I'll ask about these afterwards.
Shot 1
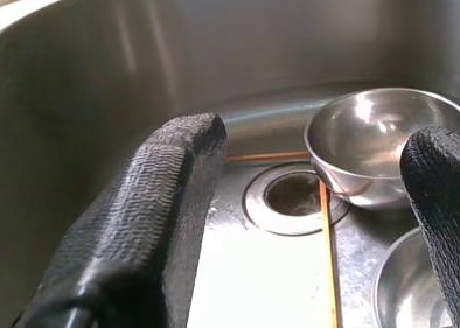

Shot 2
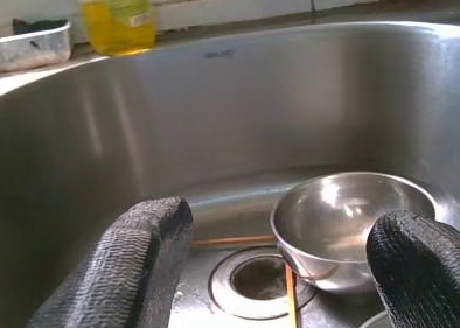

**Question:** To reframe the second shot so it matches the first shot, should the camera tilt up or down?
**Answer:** Down.

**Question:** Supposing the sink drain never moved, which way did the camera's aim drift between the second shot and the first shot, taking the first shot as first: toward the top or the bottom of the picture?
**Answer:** The top.

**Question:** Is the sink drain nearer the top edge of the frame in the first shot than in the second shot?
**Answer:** Yes.

